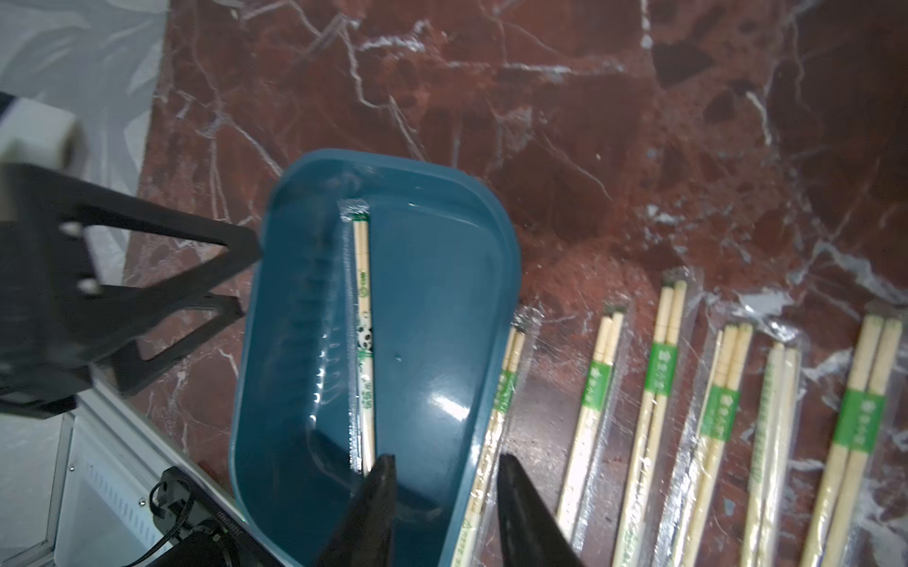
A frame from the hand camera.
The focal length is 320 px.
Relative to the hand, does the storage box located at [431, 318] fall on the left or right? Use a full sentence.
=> To center on the storage box located at [431, 318], the arm must translate left.
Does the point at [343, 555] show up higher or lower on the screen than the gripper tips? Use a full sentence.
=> The point at [343, 555] is lower in the image.
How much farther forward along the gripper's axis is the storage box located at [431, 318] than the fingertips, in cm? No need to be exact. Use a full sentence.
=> Along the tool axis, the storage box located at [431, 318] sits beyond the tool tip by 13cm.
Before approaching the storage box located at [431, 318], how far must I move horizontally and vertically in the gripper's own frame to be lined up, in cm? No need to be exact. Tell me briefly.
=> Go 1cm to the left and 4cm down.
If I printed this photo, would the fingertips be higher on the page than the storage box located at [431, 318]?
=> No.
